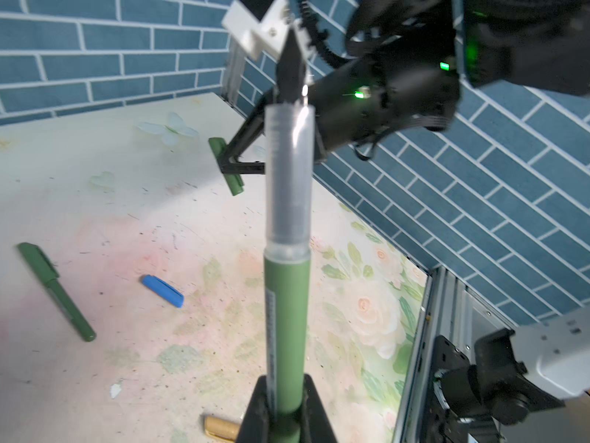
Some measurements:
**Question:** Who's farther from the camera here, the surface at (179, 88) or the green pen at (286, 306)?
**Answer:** The surface at (179, 88)

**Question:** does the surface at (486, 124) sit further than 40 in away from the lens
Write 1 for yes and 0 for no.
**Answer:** 0

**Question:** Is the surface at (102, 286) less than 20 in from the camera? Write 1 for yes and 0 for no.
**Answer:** 1

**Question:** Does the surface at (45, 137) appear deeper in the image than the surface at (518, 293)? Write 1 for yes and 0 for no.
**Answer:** 0

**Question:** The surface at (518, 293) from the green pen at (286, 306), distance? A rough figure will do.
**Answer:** Around 29 in

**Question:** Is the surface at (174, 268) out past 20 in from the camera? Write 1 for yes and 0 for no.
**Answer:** 0

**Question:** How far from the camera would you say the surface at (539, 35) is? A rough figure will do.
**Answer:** Around 5 in

